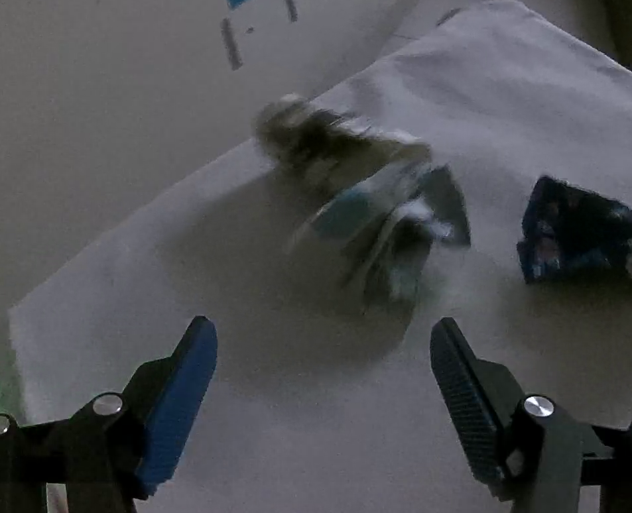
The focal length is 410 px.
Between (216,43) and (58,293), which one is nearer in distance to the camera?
(58,293)

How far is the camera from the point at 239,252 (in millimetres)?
230

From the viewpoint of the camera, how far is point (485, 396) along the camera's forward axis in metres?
0.081

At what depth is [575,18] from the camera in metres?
1.076

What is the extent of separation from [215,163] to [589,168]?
25.7 centimetres

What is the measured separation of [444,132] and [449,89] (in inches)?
1.97

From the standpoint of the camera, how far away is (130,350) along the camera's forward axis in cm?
20.8

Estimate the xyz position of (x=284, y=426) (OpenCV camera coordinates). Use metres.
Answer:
(-0.015, 0.080, 0.179)

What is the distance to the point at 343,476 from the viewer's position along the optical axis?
16.3 centimetres

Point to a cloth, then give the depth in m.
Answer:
(556, 374), 0.169 m

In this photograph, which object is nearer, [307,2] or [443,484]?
[443,484]

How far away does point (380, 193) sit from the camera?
7.29 inches

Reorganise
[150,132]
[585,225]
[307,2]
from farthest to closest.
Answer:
[307,2]
[150,132]
[585,225]

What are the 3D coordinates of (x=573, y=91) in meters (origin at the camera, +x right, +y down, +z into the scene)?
(0.210, -0.130, 0.262)

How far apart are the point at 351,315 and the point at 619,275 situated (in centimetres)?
15.6

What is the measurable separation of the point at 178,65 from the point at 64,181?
0.718 feet

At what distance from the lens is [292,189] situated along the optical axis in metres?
0.247

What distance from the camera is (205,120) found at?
57.9cm
